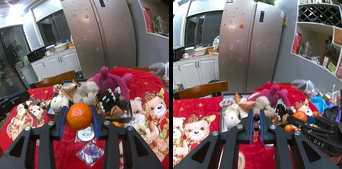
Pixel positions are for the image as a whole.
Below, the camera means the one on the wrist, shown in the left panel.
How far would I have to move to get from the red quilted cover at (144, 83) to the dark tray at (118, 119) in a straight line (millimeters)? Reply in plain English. As the crow flies, the red quilted cover at (144, 83) to the dark tray at (118, 119) is 253 mm.
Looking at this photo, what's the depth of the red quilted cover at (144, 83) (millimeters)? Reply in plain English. In camera coordinates, the red quilted cover at (144, 83) has a depth of 312 mm.
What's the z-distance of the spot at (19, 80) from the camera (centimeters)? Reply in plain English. Along the camera's viewing axis, the spot at (19, 80) is 145.1 cm out.
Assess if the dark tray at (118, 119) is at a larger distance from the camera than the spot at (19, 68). no
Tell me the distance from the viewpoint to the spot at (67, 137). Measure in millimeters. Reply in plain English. The estimated depth of the spot at (67, 137) from the camera is 216 mm.
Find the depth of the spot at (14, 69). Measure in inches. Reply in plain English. The spot at (14, 69) is at a depth of 49.8 in.
